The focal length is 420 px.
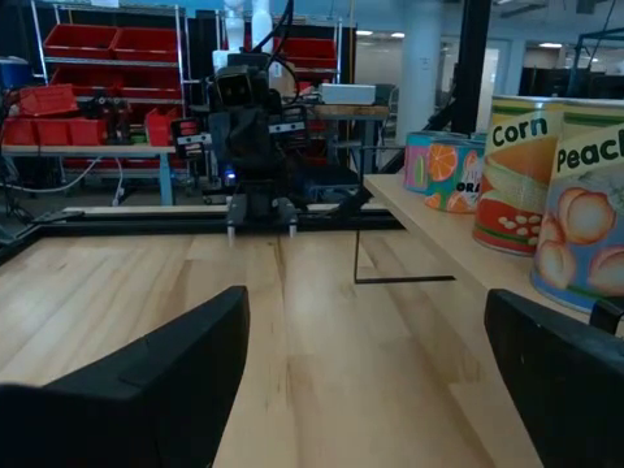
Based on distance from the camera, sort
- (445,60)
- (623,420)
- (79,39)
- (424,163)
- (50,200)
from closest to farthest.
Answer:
(623,420)
(424,163)
(50,200)
(79,39)
(445,60)

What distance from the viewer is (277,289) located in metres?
0.557

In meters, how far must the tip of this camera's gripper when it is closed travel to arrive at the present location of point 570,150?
0.149

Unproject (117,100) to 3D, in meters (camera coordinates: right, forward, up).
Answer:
(-1.063, 2.381, 0.732)

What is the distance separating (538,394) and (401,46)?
17.468ft

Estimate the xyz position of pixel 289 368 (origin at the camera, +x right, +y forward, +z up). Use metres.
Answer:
(-0.021, 0.399, -0.127)

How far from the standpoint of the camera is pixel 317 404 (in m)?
0.354

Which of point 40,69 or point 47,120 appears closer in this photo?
point 47,120

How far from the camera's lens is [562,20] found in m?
4.366

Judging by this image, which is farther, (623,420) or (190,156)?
(190,156)

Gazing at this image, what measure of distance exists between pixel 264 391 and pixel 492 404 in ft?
0.647

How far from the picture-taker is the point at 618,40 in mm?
4142

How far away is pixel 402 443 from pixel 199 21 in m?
4.517

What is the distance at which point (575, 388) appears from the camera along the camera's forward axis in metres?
0.072

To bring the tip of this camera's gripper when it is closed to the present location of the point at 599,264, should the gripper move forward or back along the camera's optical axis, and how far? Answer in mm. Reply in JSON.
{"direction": "forward", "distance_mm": 79}

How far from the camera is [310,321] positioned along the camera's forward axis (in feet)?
1.569

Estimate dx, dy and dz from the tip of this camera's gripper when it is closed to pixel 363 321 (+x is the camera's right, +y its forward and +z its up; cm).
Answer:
(4.2, 37.0, -8.0)

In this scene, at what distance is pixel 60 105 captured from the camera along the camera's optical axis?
2.340 metres

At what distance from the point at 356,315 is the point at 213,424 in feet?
1.373

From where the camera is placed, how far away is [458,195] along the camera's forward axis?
361 millimetres

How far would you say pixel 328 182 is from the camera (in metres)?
2.846

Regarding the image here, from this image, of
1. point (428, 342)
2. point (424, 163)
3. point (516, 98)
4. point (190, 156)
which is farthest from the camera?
point (190, 156)

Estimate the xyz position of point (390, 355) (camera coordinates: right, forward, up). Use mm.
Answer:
(80, 419, -123)

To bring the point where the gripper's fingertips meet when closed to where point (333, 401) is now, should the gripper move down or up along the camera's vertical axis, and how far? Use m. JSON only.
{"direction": "down", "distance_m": 0.123}

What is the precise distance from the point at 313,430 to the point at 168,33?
4405 mm

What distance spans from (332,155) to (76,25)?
2730 mm

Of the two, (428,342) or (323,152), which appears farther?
(323,152)
